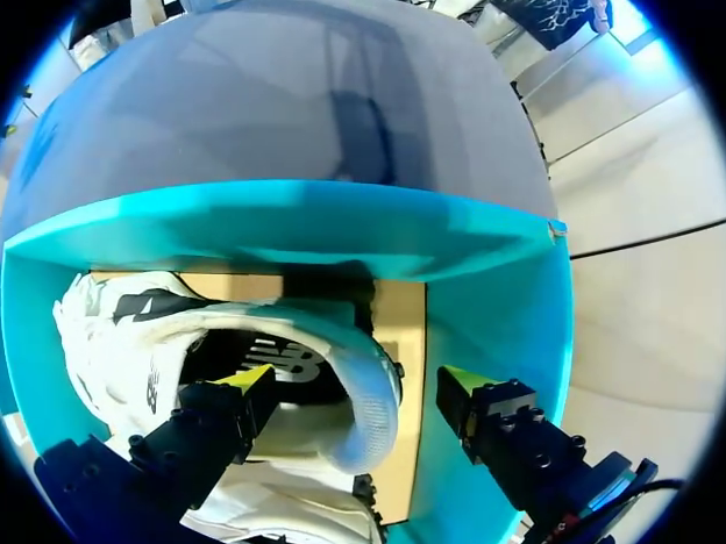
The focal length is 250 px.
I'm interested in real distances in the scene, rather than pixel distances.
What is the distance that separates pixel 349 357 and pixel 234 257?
8.2cm

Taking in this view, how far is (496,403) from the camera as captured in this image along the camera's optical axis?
0.06 metres

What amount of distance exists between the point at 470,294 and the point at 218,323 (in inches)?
5.39

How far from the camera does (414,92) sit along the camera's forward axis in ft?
0.81

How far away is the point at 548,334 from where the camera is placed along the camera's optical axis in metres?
0.08

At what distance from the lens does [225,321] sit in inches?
3.52

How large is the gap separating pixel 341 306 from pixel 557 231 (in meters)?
0.14

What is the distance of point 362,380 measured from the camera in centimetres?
7.7

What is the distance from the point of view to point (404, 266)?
0.469 ft

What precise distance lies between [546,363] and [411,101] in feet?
0.97

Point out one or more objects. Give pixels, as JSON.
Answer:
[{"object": "shoe", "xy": [116, 340]}]

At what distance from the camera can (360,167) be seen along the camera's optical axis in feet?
0.71

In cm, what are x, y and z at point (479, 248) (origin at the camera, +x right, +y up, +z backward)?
(4.9, 1.0, -9.6)

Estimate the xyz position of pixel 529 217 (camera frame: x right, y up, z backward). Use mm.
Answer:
(60, 20, -72)

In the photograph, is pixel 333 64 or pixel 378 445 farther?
pixel 333 64

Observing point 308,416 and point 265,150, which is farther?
point 265,150

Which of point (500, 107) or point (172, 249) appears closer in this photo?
point (172, 249)

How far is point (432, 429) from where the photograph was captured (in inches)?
6.72
